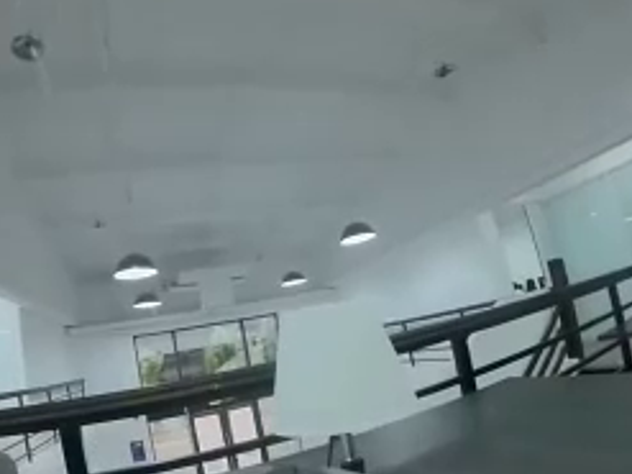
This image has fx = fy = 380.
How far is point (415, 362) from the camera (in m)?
6.033
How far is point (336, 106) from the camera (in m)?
4.293
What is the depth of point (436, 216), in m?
5.298
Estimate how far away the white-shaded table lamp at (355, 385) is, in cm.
53.1
